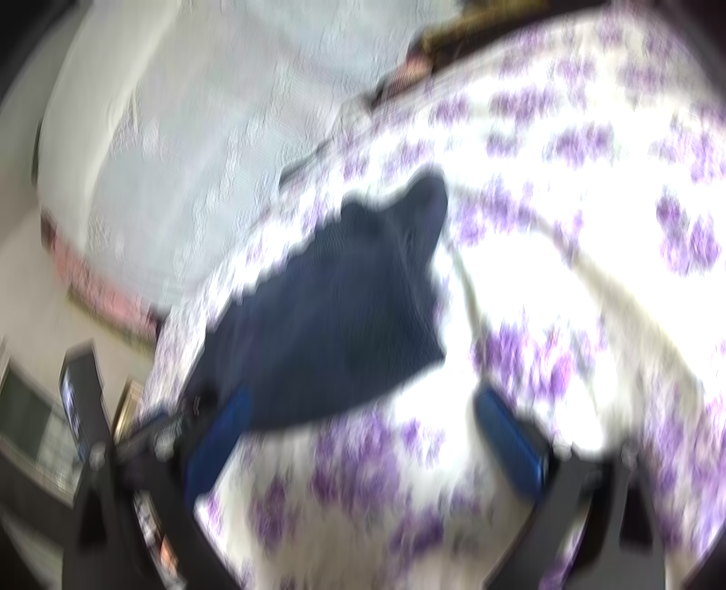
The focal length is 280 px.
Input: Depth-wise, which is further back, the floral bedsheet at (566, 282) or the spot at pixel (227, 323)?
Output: The spot at pixel (227, 323).
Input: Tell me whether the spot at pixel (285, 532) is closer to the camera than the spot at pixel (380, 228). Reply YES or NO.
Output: YES.
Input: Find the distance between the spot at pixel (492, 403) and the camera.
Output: Approximately 0.086m.
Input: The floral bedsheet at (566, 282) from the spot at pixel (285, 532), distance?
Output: Approximately 0.182m.
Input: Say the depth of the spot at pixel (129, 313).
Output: Approximately 1.138m.
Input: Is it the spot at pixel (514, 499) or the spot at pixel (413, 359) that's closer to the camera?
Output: The spot at pixel (514, 499).
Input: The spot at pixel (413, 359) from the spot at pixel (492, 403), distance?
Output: Approximately 0.043m.
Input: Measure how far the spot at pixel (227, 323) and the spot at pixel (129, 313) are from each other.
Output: Approximately 1.372m.
